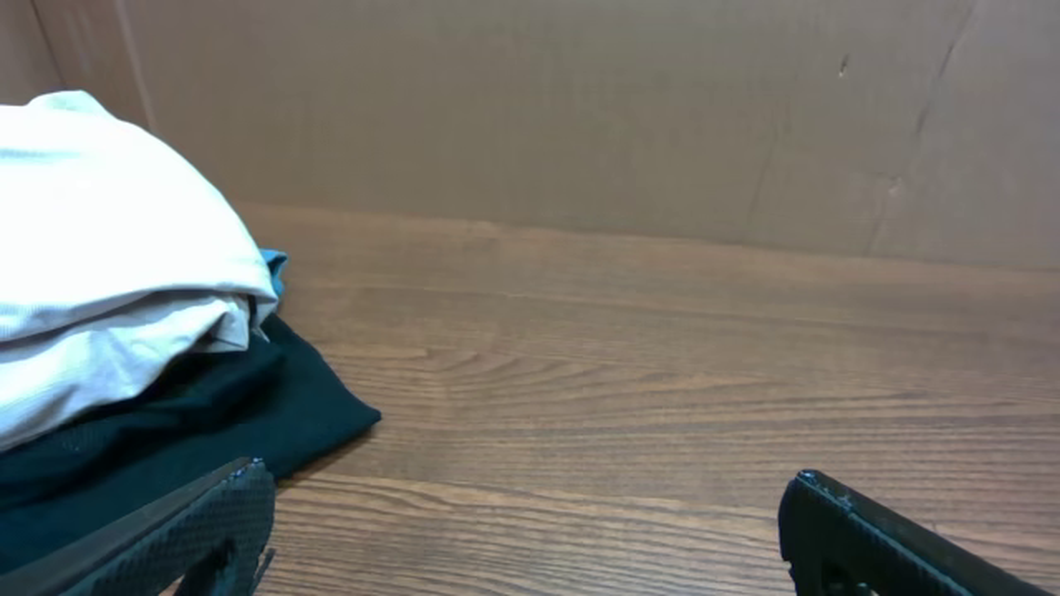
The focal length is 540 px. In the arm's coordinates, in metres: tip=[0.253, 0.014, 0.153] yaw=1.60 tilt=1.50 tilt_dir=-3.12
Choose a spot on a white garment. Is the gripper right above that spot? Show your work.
White garment: at (134, 272)
Where the gripper would land: below the image
Offset right in the image ≈ -0.176 m
Offset up in the image ≈ 0.148 m
Image right, in the arm's axes = (cos(yaw), sin(yaw)) = (cos(1.60), sin(1.60)) = (-0.029, 1.000)
Image up, in the arm's axes = (-sin(yaw), cos(yaw)) = (-1.000, -0.029)
Move = offset right · image right + offset up · image up = -0.176 · (-0.029, 1.000) + 0.148 · (-1.000, -0.029) = (-0.143, -0.180) m
New position = tip + move = (0.253, 0.014) + (-0.143, -0.180) = (0.110, -0.166) m
Distance to move = √((-0.143)² + (-0.180)²) = 0.230 m
Lined up (within 0.02 m)? 0.230 ≥ 0.02, so no
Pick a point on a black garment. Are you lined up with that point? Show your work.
Black garment: at (259, 403)
Where the gripper would land: below the image
Offset right in the image ≈ -0.138 m
Offset up in the image ≈ 0.157 m
Image right, in the arm's axes = (cos(yaw), sin(yaw)) = (cos(1.60), sin(1.60)) = (-0.029, 1.000)
Image up, in the arm's axes = (-sin(yaw), cos(yaw)) = (-1.000, -0.029)
Move = offset right · image right + offset up · image up = -0.138 · (-0.029, 1.000) + 0.157 · (-1.000, -0.029) = (-0.153, -0.143) m
New position = tip + move = (0.253, 0.014) + (-0.153, -0.143) = (0.100, -0.129) m
Distance to move = √((-0.153)² + (-0.143)²) = 0.209 m
Lined up (within 0.02 m)? 0.209 ≥ 0.02, so no
